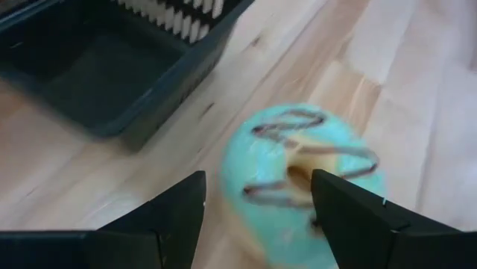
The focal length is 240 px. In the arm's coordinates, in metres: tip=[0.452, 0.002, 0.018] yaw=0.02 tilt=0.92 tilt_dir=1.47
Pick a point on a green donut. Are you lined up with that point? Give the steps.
Green donut: pixel (302, 179)
Spot straight below the gripper: (262, 178)
Offset right in the image ≈ 0.019 m
Offset up in the image ≈ 0.002 m
Image right, in the arm's axes = (cos(yaw), sin(yaw)) = (cos(0.02), sin(0.02)) = (1.000, 0.020)
Image up, in the arm's axes = (-sin(yaw), cos(yaw)) = (-0.020, 1.000)
Move = offset right × image right + offset up × image up = 0.019 × (1.000, 0.020) + 0.002 × (-0.020, 1.000) = (0.019, 0.002) m
New position = tip + move = (0.452, 0.002) + (0.019, 0.002) = (0.471, 0.004) m
Length of the move = √(0.019² + 0.002²) = 0.019 m
Lined up (within 0.02 m)? 0.019 < 0.02, so yes
